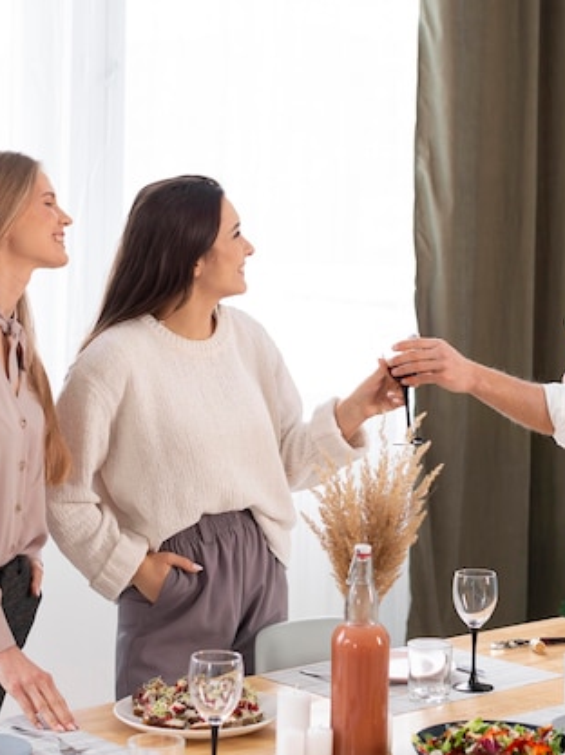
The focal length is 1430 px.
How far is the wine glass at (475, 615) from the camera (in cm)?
234.4
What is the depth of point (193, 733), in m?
2.107
